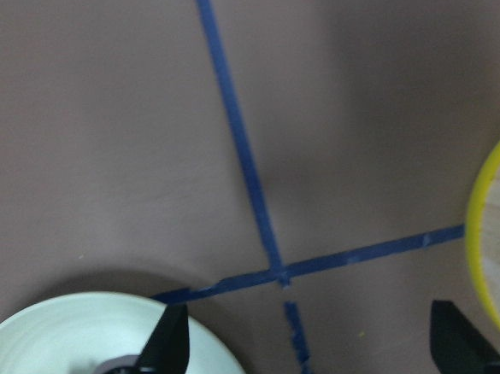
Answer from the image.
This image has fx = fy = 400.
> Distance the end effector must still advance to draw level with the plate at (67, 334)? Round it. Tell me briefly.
About 10 cm.
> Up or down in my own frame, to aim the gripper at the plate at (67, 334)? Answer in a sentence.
The gripper should go down.
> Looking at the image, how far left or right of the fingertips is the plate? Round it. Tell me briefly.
About 15 cm to the left, I think.
